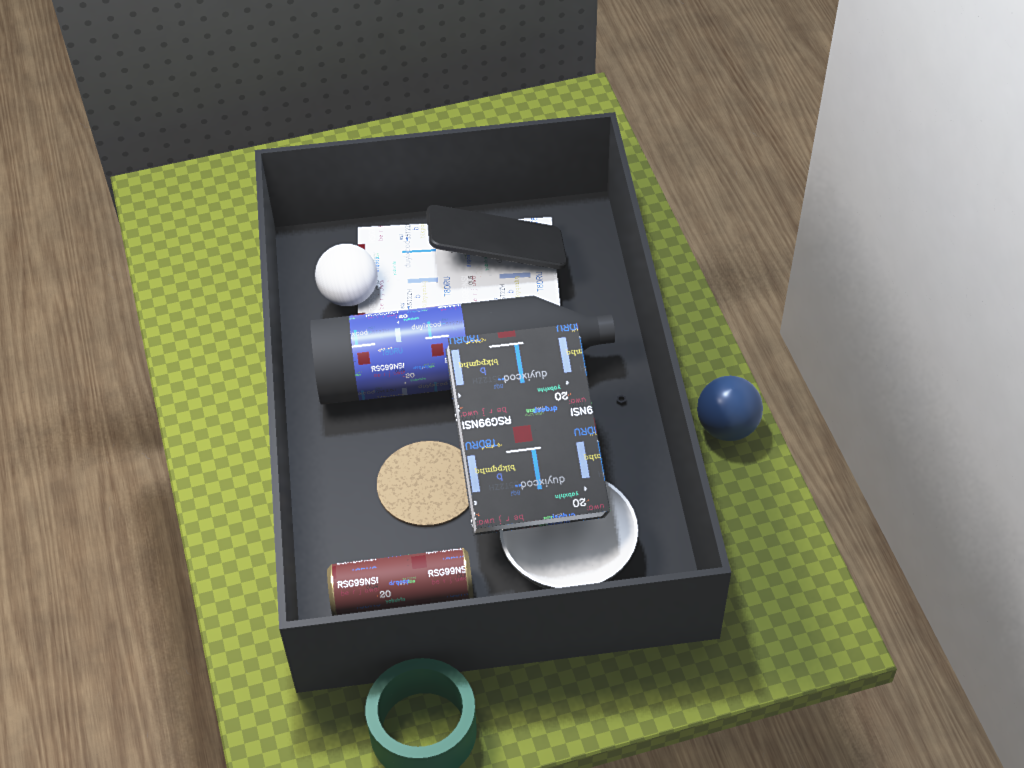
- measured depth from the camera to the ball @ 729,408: 1.62 metres
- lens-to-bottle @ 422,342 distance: 1.64 metres
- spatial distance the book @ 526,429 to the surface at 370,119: 0.66 metres
